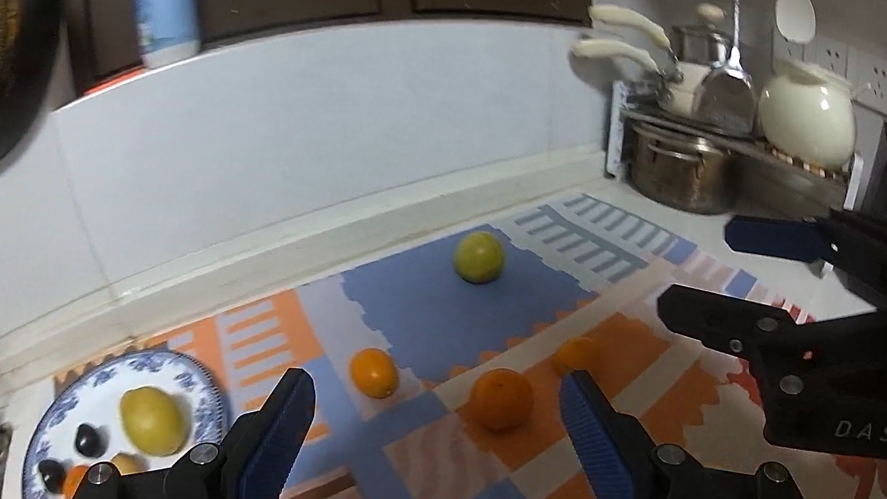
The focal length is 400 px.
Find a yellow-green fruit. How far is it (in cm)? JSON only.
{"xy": [479, 256], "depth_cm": 36.3}
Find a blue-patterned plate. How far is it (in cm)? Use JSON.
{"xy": [199, 381], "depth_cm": 26.5}
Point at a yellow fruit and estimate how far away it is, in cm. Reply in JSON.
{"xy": [153, 420], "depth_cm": 20.1}
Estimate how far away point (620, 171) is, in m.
0.60
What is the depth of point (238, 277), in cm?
37.1
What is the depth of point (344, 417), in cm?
25.5
